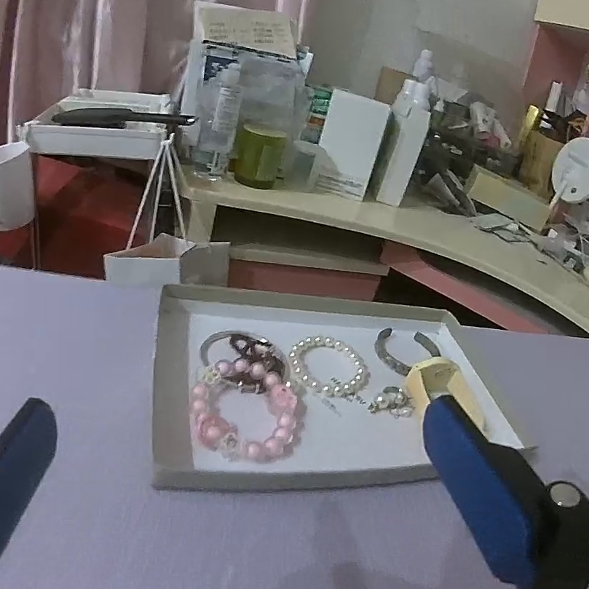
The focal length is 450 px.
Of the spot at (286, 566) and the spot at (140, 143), the spot at (286, 566) is lower.
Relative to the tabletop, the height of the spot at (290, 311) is 0.015 meters.
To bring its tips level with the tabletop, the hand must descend 0.143 meters.
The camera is 0.238 meters above the tabletop.
